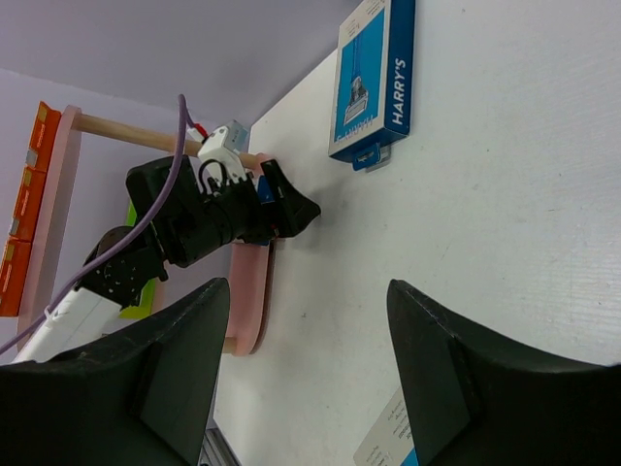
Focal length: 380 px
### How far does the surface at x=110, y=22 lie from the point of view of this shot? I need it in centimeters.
59.4cm

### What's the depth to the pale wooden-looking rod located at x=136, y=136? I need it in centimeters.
66.3cm

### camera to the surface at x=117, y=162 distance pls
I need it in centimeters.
84.6cm

